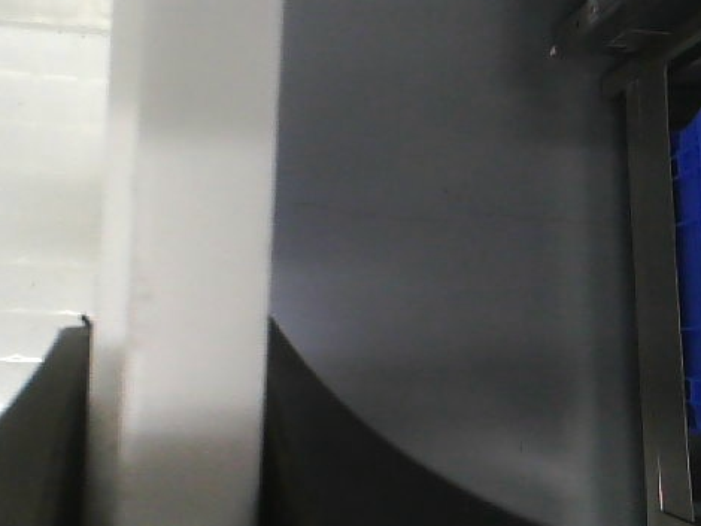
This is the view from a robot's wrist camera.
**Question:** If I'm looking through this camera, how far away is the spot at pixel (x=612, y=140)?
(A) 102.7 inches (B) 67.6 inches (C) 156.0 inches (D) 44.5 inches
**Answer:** D

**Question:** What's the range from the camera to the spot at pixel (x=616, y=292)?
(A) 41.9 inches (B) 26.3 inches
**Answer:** A

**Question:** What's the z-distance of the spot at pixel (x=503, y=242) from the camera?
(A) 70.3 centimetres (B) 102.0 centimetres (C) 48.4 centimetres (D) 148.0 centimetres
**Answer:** B

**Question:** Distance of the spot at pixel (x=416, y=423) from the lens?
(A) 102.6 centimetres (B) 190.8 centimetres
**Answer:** A

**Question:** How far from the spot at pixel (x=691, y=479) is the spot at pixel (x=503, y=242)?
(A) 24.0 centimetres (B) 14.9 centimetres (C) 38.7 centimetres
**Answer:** C

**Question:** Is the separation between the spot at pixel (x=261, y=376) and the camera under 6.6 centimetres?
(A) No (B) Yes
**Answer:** A

